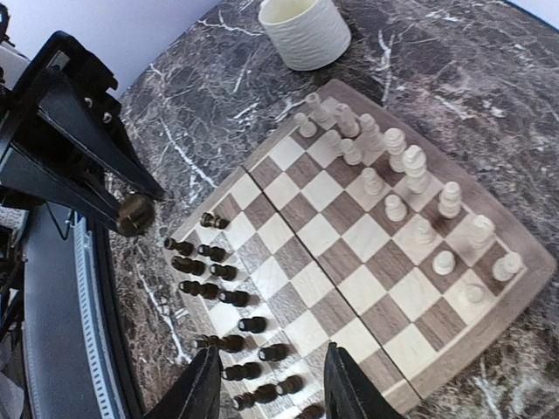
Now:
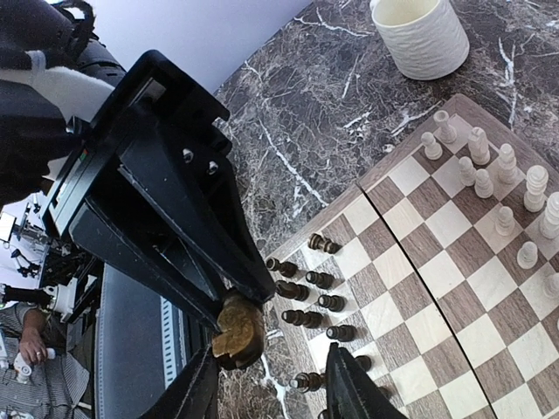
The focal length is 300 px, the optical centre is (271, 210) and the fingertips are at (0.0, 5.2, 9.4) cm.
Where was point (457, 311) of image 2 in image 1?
[336, 265]
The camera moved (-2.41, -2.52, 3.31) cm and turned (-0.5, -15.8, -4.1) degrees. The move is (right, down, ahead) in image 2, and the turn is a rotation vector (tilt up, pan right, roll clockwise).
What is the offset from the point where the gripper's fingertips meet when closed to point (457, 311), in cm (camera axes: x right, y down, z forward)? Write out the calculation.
Same point in image 1: (336, 265)
Lens distortion: too large to triangulate
Depth ≈ 18.3 cm
Right of the camera ≈ 13.7 cm
Down from the camera ≈ 7.4 cm
Offset = (right, down, depth) - fingertips = (13.7, 7.4, 18.3) - (0.0, 5.2, 9.4) = (13.7, 2.2, 8.9) cm
Would closing now pinch that exact spot? no
